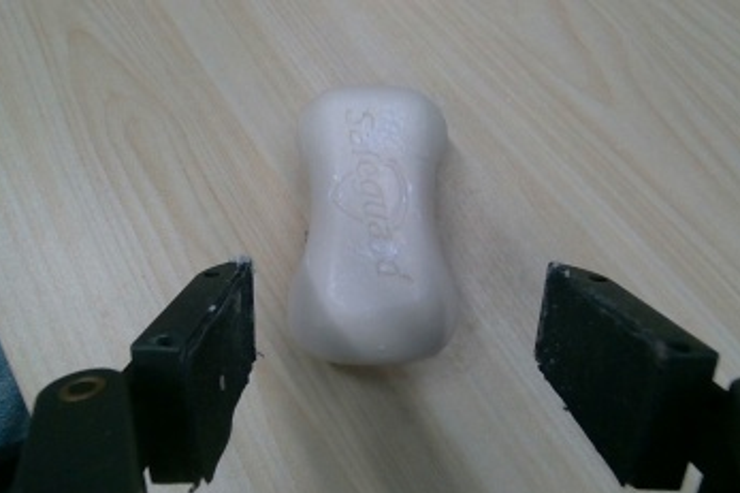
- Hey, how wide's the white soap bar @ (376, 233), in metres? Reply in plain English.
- From the image, the width of the white soap bar @ (376, 233) is estimated at 0.039 m.
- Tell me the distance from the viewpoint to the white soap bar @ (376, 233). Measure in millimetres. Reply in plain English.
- The distance from the camera to the white soap bar @ (376, 233) is 133 mm.
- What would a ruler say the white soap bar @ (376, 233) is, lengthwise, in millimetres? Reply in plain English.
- Along its longest axis, the white soap bar @ (376, 233) measures 87 mm.
